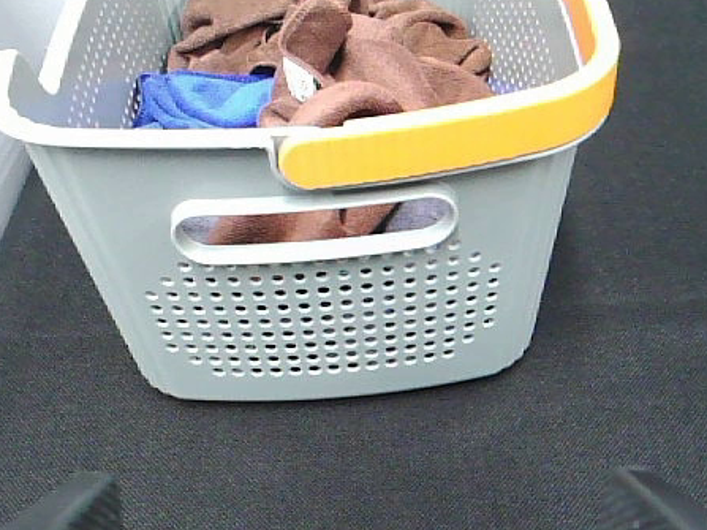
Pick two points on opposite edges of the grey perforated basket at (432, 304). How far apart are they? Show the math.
Real size ≈ 22.5 cm
Edge pixels: (48, 188), (565, 188)
Size in the image = 565 - 48 = 517 px
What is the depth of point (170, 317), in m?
0.384
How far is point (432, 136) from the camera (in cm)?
30.0
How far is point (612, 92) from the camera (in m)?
0.326
